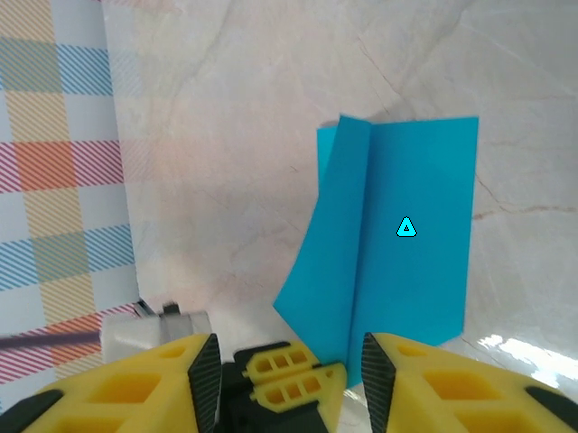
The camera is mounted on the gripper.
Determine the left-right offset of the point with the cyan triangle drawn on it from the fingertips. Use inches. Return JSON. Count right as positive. {"right_in": 2.4}
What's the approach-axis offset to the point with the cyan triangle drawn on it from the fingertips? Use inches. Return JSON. {"value_in": 3.7}
